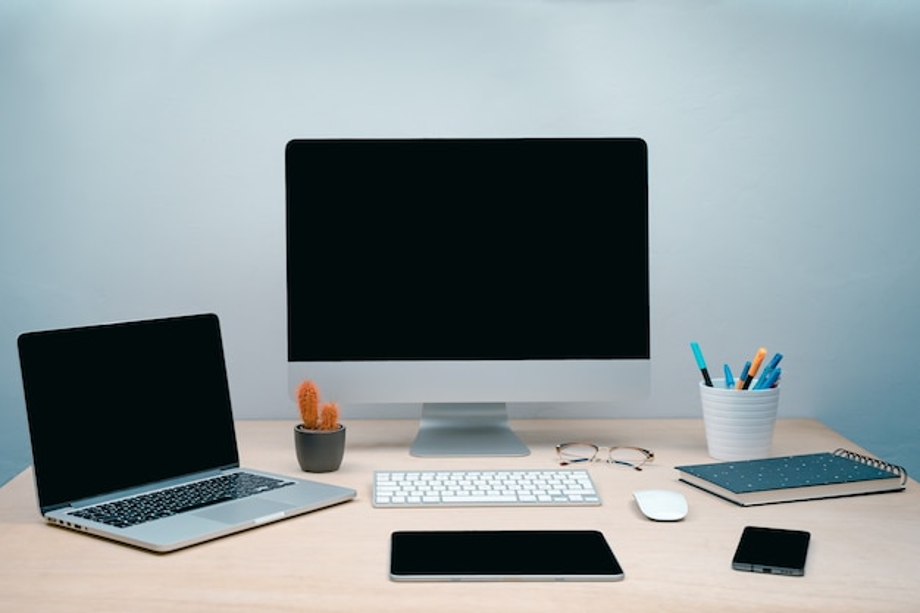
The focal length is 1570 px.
Input: The length of the white wireless keyboard @ (485, 490) is what (centimeters)?
Output: 29
Input: Please, the length of the laptop keyboard @ (180, 499) (centimeters)?
Output: 28
Input: If you measured the tablet @ (501, 554) with a tape, what would you get along its longest side (centimeters)?
Output: 26
Input: Is the laptop @ (147, 437) small enough across to fit a 20 centimetres opening?
Output: no
